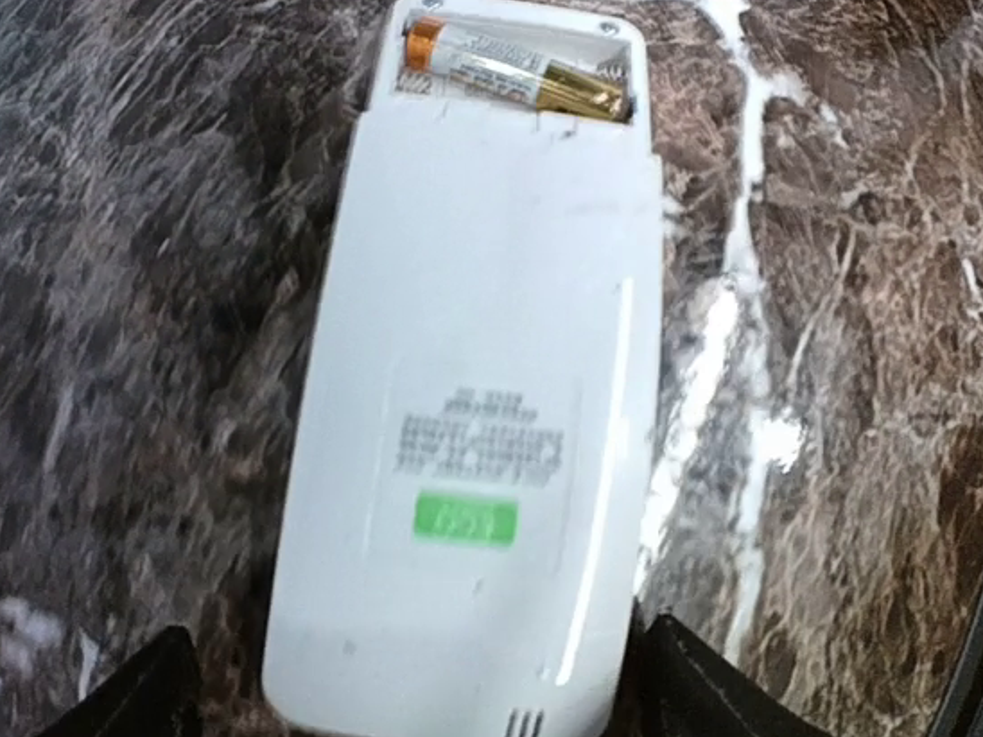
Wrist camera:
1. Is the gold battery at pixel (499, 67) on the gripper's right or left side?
For the gold battery at pixel (499, 67), it's right.
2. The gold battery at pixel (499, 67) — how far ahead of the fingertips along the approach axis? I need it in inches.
2.2 in forward.
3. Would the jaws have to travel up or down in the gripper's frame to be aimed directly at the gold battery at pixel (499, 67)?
Shift up.
